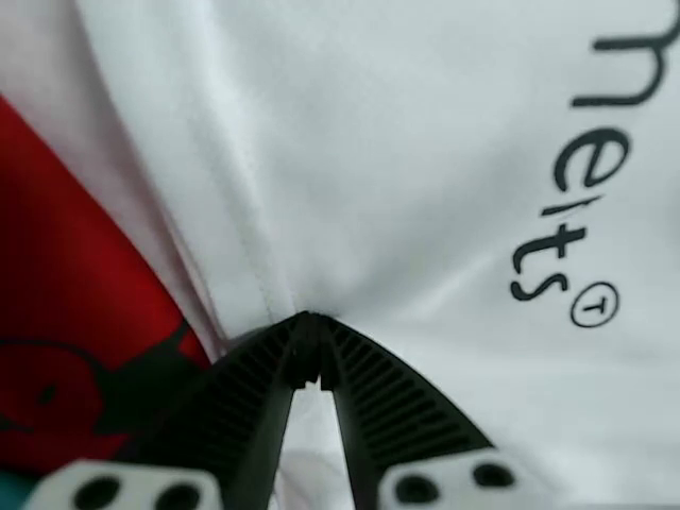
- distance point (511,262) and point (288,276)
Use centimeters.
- 6.1 cm
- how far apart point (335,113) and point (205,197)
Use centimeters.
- 3.4 cm
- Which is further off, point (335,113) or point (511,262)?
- point (511,262)
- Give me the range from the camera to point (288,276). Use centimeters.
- 12.4 cm
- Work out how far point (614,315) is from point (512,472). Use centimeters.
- 9.7 cm
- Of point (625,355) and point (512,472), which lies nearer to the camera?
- point (512,472)
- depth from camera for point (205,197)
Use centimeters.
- 10.7 cm
